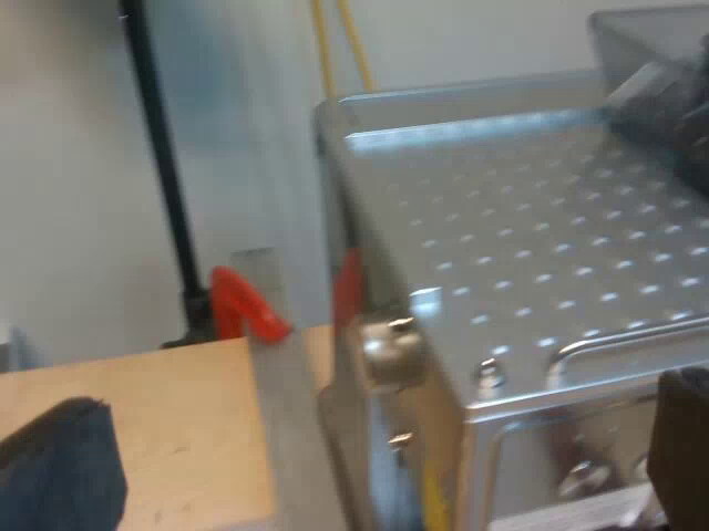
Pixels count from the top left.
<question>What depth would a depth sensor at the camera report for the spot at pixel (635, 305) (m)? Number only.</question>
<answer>0.253</answer>
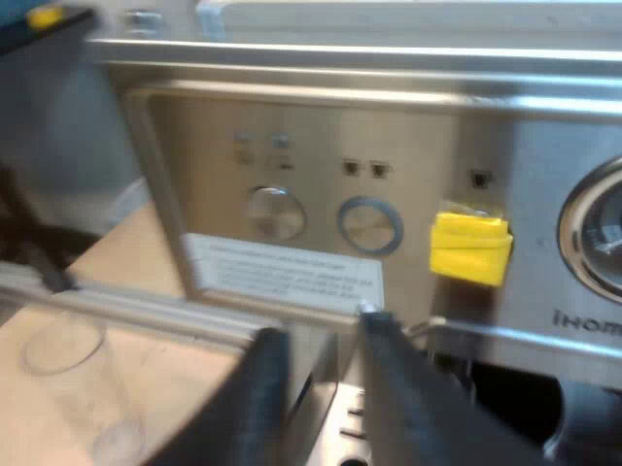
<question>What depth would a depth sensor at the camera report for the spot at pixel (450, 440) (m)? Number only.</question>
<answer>0.092</answer>
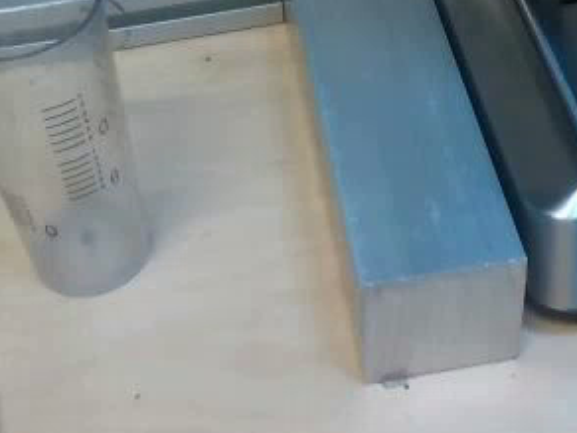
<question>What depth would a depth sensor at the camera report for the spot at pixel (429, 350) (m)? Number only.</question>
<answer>0.365</answer>
